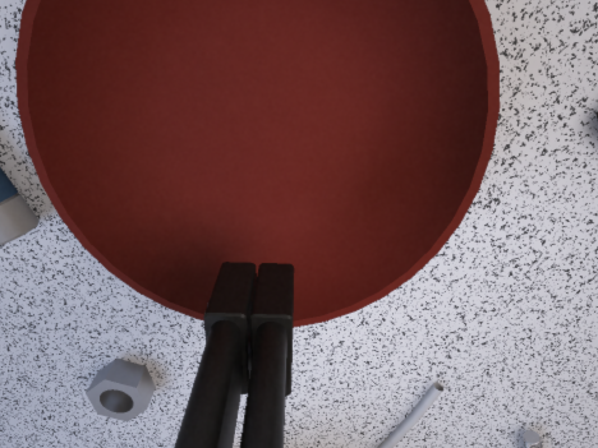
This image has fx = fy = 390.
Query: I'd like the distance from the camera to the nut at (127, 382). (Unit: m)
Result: The nut at (127, 382) sits about 0.175 m away.
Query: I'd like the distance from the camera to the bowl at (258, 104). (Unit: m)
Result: The bowl at (258, 104) sits about 0.130 m away.
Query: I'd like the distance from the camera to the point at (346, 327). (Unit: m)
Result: The point at (346, 327) sits about 0.177 m away.
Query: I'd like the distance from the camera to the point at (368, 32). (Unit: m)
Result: The point at (368, 32) sits about 0.118 m away.
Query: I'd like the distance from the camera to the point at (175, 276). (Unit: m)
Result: The point at (175, 276) sits about 0.139 m away.
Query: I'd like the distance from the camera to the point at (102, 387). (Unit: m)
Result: The point at (102, 387) sits about 0.174 m away.
